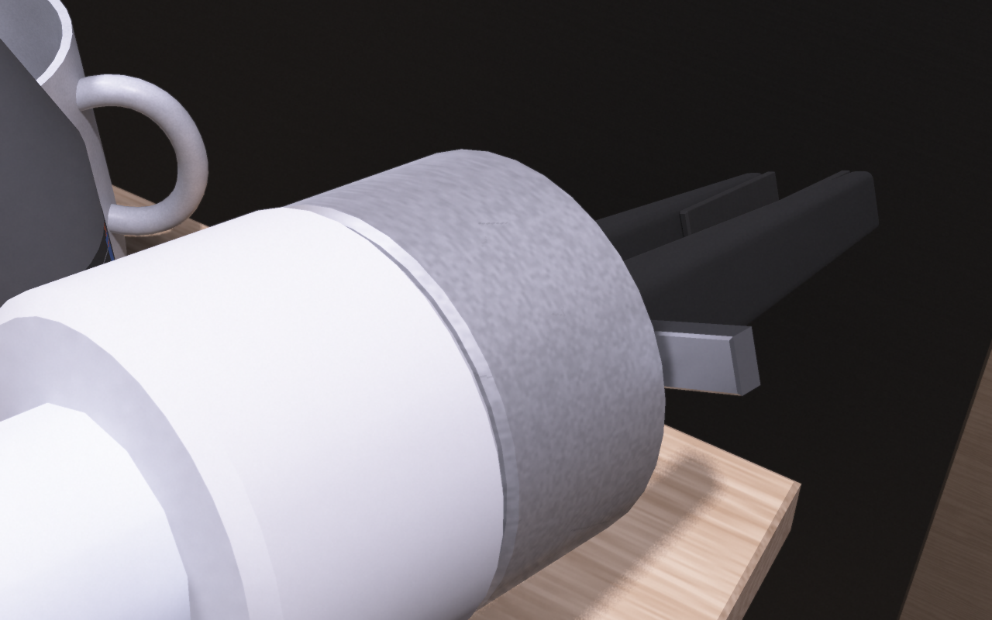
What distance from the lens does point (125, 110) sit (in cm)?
119.9

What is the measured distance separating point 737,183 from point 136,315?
0.173 meters

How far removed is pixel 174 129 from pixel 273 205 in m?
0.666

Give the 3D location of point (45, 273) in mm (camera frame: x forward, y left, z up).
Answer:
(402, 112, 9)

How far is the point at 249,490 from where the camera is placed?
0.667 ft

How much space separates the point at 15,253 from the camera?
1.286ft

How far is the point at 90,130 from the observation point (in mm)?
527

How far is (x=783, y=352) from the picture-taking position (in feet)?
3.288

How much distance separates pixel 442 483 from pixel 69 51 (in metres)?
0.322

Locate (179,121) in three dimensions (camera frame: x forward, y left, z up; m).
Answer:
(0.518, 0.102, 0.061)

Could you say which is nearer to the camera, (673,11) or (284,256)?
(284,256)

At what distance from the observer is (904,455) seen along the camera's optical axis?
1.008m

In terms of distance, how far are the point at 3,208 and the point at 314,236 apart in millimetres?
175

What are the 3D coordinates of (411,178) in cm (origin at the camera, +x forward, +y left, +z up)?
(26.0, 1.4, 2.1)

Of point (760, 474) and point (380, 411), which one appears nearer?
point (380, 411)

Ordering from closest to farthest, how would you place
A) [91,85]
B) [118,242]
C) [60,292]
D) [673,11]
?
[60,292] → [91,85] → [118,242] → [673,11]

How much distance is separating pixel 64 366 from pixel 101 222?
21.0cm

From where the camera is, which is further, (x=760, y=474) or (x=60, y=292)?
(x=760, y=474)

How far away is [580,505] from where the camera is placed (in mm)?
253

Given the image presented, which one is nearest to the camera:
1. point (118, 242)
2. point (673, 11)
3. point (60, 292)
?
point (60, 292)

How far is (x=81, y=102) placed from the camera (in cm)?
51.2

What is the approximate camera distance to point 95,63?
1179 millimetres

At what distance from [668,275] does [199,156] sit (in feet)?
0.936
